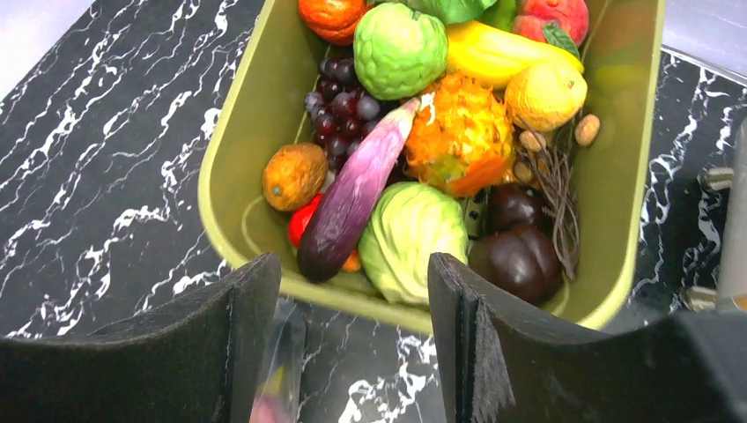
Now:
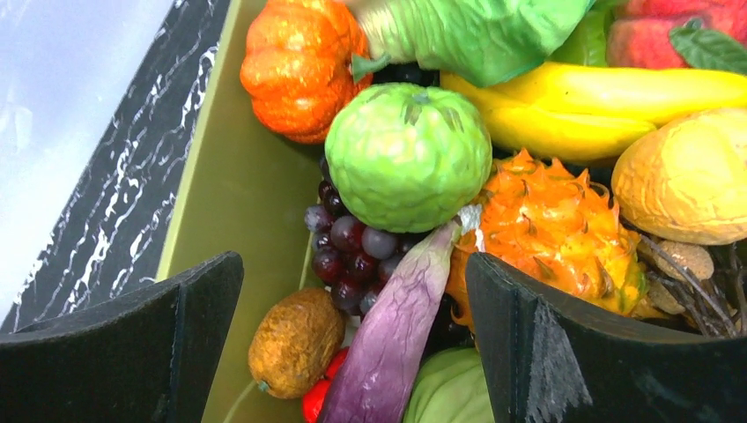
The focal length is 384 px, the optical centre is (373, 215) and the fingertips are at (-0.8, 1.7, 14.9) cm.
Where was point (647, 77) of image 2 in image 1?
[528, 41]
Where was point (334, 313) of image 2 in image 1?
[324, 158]
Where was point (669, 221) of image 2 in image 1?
[529, 111]
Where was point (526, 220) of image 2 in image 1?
[460, 98]
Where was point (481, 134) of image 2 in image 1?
[446, 41]
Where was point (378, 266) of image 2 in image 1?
[362, 126]
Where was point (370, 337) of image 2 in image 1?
[361, 156]
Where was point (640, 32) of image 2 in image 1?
[528, 22]
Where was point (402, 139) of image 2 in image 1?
[410, 26]
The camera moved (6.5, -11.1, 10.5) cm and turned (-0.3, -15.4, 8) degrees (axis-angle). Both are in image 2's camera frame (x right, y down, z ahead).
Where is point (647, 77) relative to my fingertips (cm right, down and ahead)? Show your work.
Same point in image 1: (528, 41)
Lens distortion: small
With the camera's turn undone = (528, 41) rotated by (0.3, 15.4, -8) degrees = (634, -20)
Disparity in y = -20 - 77 = -97 px
Pixels from centre = -20 - 215 = -235 px
Depth = (focal length * move down - pixels from centre * move ahead) / disparity = (384 * (-11.1) - (-235) * 10.5) / (-97) = (-4262.4 - (-2467.5)) / (-97) = -1794.9 / (-97) = 18.5 cm
Right of the camera ~ 13.4 cm
Down from the camera ~ -6.8 cm
Offset = (right, down, depth) - fingertips = (13.4, -6.8, 18.5) - (-0.8, 1.7, 14.9) = (14.2, -8.5, 3.6) cm
Between the fingers? no
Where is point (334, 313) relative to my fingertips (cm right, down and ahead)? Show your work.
Same point in image 1: (324, 158)
Lens distortion: small
With the camera's turn undone = (324, 158) rotated by (0.3, 15.4, -8) degrees = (420, 156)
Disparity in y = 156 - 313 = -157 px
Pixels from centre = 156 - 215 = -59 px
Depth = (focal length * move down - pixels from centre * move ahead) / disparity = (384 * (-11.1) - (-59) * 10.5) / (-157) = (-4262.4 - (-619.5)) / (-157) = -3642.9 / (-157) = 23.2 cm
Right of the camera = (x - centre x) * depth / focal length = (334 - 373) * 23.2 / 384 = -2.4 cm
Down from the camera = (y - centre y) * depth / focal length = (313 - 215) * 23.2 / 384 = 5.9 cm
Offset = (right, down, depth) - fingertips = (-2.4, 5.9, 23.2) - (-0.8, 1.7, 14.9) = (-1.6, 4.2, 8.3) cm
Between the fingers? no
